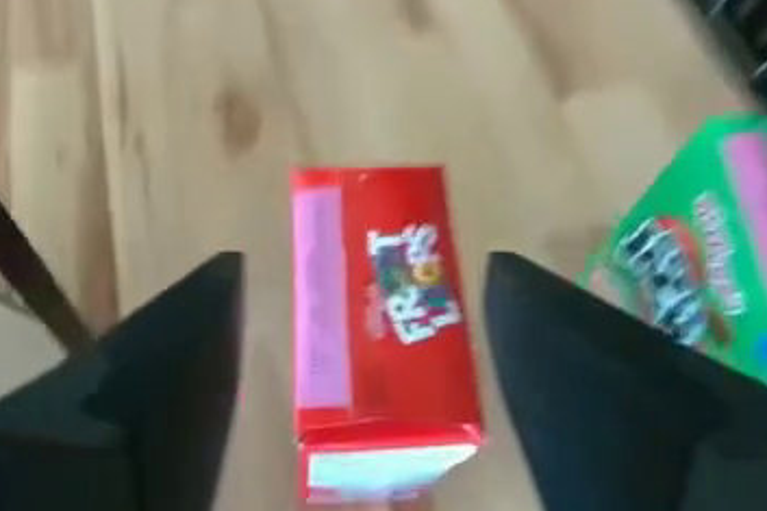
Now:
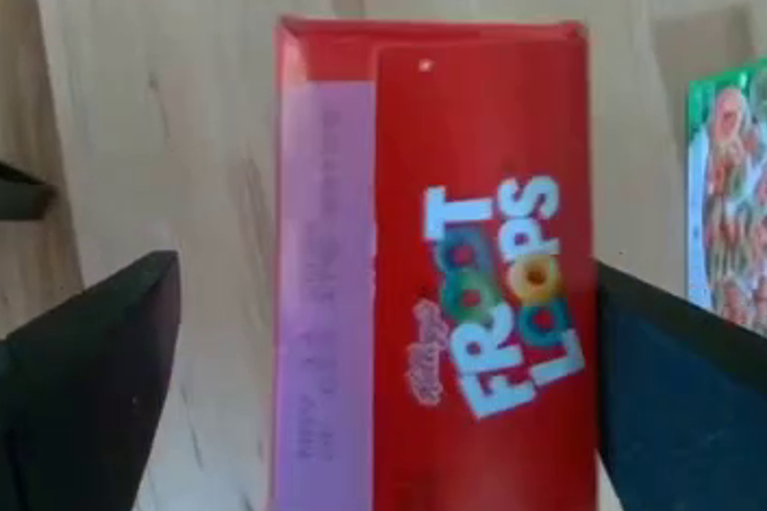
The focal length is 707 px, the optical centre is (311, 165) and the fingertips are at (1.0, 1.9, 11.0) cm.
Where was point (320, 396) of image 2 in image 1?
[320, 338]
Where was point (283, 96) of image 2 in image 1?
[297, 193]
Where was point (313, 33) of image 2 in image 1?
[310, 171]
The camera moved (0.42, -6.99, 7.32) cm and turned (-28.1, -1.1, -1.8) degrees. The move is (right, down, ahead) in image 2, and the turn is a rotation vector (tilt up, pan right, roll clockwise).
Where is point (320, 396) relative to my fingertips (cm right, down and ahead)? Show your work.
In image 1: (320, 338)
Lens distortion: small
Without the rotation = (320, 338) rotated by (28.1, 1.1, 1.8) degrees = (334, -15)
Parallax in y = -15 − 396 = -411 px
Pixels from centre = -15 − 165 = -180 px
Depth = (focal length × move down − pixels from centre × move ahead) / parallax = (707 × (-6.99) − (-180) × 7.32) / (-411) = (-4941.93 − (-1317.6)) / (-411) = -3624.33 / (-411) = 8.8 cm
Right of the camera = (x − centre x) × depth / focal length = (320 − 311) × 8.8 / 707 = 0.1 cm
Down from the camera = (y − centre y) × depth / focal length = (396 − 165) × 8.8 / 707 = 2.9 cm
Offset = (right, down, depth) − fingertips = (0.1, 2.9, 8.8) − (1.0, 1.9, 11.0) = (-0.9, 1.0, -2.2) cm
Is that point where the fingertips would close? yes
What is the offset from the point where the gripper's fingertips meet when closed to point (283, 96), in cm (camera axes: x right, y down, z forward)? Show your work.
In image 1: (297, 193)
Lens distortion: small
Without the rotation = (297, 193) rotated by (28.1, 1.1, 1.8) degrees = (315, -177)
Parallax in y = -177 − 96 = -273 px
Pixels from centre = -177 − 165 = -342 px
Depth = (focal length × move down − pixels from centre × move ahead) / parallax = (707 × (-6.99) − (-342) × 7.32) / (-273) = (-4941.93 − (-2503.44)) / (-273) = -2438.49 / (-273) = 8.9 cm
Right of the camera = (x − centre x) × depth / focal length = (283 − 311) × 8.9 / 707 = -0.4 cm
Down from the camera = (y − centre y) × depth / focal length = (96 − 165) × 8.9 / 707 = -0.9 cm
Offset = (right, down, depth) − fingertips = (-0.4, -0.9, 8.9) − (1.0, 1.9, 11.0) = (-1.4, -2.8, -2.1) cm
Is that point where the fingertips would close? no
